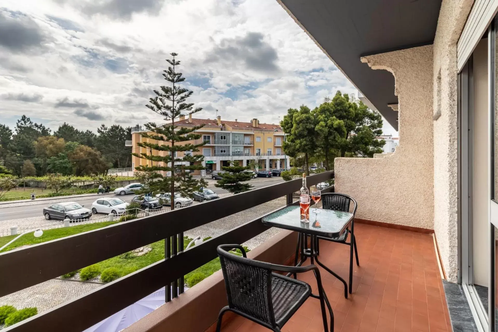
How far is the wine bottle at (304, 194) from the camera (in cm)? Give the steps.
Opposite edges: (305, 172), (304, 222)
True size ≈ 32.5 cm
Size in pixels = √((305 − 304)² + (222 − 172)²) = 50 px
Focal length ≈ 250 px
Depth = focal length × true size ÷ size in pixels = 250 × 32.5 ÷ 50 = 162.5 cm
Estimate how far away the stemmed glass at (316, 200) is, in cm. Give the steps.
Opposite edges: (316, 187), (315, 212)
True size ≈ 18.4 cm
Size in pixels = √((316 − 315)² + (212 − 187)²) = 25 px
Depth = focal length × true size ÷ size in pixels = 250 × 18.4 ÷ 25 = 184.0 cm
